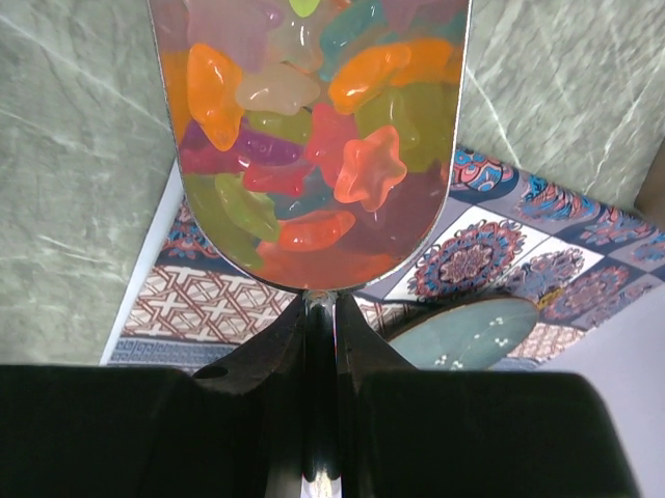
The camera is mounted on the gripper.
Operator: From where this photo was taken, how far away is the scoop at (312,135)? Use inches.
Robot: 4.0
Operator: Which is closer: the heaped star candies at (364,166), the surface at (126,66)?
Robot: heaped star candies at (364,166)
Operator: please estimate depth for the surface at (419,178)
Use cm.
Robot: 10.5
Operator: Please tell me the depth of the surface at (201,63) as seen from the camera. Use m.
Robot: 0.095
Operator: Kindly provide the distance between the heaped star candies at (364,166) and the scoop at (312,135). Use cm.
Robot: 1.5
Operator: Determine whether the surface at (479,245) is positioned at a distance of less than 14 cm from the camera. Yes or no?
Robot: No
